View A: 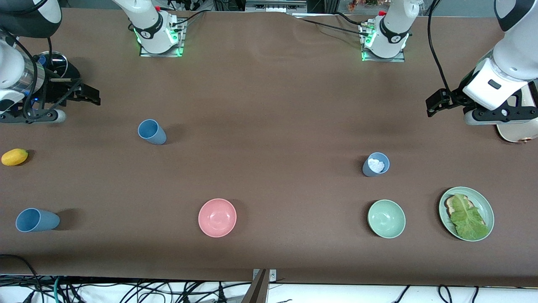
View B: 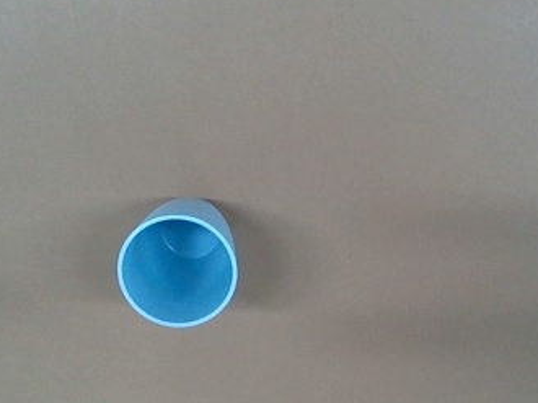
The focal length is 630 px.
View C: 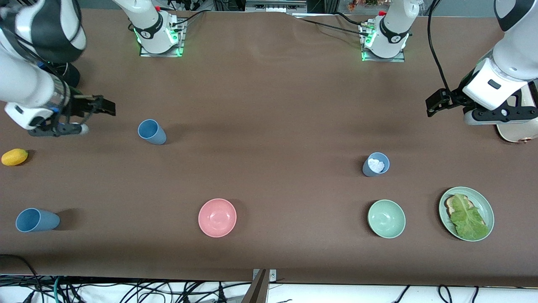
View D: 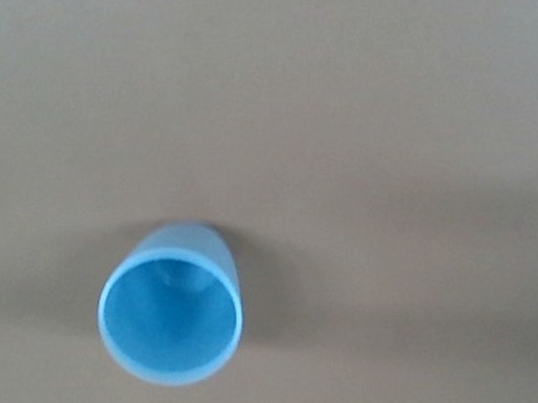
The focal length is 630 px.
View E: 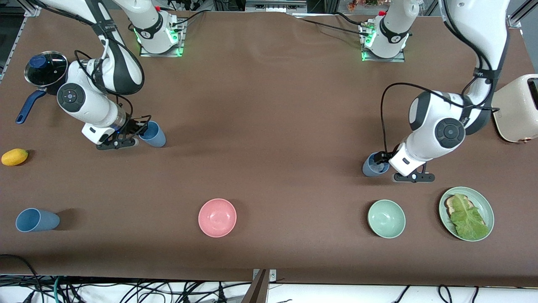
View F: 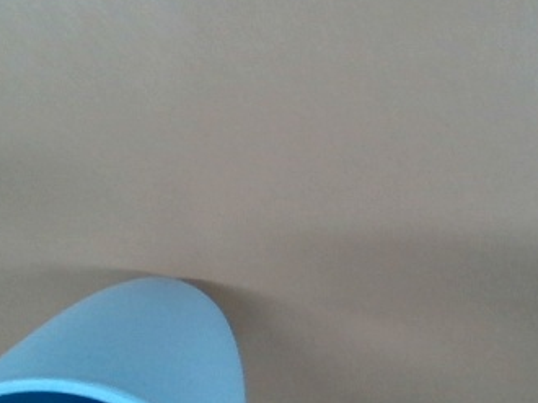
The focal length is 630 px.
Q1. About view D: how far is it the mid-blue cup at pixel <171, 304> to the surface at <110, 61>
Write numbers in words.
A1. sixteen centimetres

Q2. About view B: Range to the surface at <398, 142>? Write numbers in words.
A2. fifty centimetres

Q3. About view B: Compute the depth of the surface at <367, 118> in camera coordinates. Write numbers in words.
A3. fifty centimetres

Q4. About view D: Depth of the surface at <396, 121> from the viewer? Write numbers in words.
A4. forty-two centimetres

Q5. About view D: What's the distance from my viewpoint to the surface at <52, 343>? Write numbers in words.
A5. forty-six centimetres

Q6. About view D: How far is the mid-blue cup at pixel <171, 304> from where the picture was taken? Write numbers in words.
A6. forty-two centimetres

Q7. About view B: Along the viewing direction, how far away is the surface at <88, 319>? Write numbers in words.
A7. fifty-four centimetres

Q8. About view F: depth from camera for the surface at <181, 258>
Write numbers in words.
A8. twenty-four centimetres

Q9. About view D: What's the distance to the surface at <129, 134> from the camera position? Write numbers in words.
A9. forty-two centimetres

